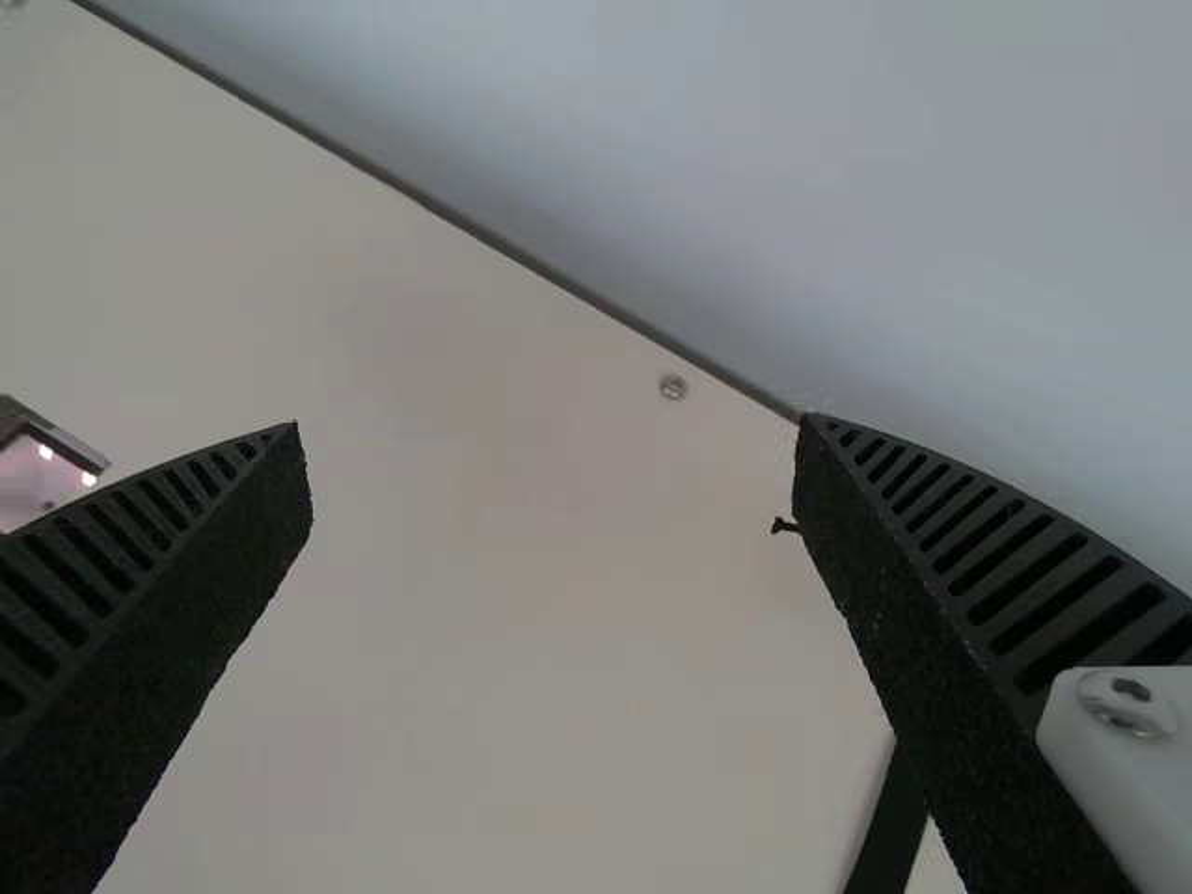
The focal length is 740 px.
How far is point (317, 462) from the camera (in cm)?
33.7
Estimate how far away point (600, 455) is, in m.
0.361
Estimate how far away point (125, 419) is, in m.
0.332
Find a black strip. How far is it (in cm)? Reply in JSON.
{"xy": [887, 855], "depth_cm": 30.0}
